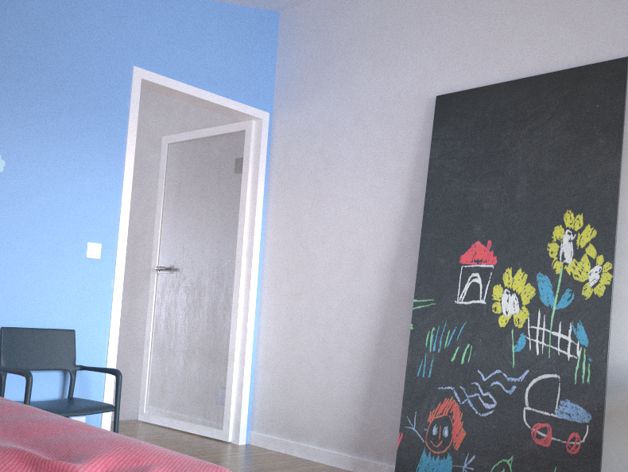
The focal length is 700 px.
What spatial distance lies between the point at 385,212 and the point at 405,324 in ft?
2.07

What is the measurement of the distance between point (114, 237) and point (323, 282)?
4.02ft

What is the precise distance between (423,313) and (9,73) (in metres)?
2.32

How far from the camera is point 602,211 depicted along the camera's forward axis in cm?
300

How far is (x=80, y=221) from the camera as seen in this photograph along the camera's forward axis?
361 centimetres

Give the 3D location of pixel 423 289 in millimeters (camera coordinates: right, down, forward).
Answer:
(540, 265, 3508)

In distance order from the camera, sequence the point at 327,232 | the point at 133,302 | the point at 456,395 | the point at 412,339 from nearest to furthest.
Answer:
the point at 456,395 → the point at 412,339 → the point at 327,232 → the point at 133,302

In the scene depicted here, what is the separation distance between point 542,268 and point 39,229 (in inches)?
94.1

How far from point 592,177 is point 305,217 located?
1769 millimetres

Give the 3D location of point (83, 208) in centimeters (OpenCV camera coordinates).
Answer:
(-120, -14, 362)

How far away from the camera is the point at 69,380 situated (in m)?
3.53

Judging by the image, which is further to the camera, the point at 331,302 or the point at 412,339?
the point at 331,302

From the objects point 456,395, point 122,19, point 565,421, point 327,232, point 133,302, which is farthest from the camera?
point 133,302

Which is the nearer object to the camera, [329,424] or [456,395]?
[456,395]

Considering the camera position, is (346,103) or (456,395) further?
(346,103)

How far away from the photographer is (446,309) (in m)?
3.39

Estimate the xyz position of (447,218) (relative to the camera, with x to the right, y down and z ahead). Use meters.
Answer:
(0.66, -0.09, 3.51)

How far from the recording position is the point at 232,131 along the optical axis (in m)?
4.71

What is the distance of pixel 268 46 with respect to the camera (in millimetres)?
4644

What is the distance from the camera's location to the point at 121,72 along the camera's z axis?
3.82 m

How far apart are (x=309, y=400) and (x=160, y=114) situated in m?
2.70

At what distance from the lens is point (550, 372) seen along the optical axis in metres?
2.98

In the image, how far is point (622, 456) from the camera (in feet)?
9.52
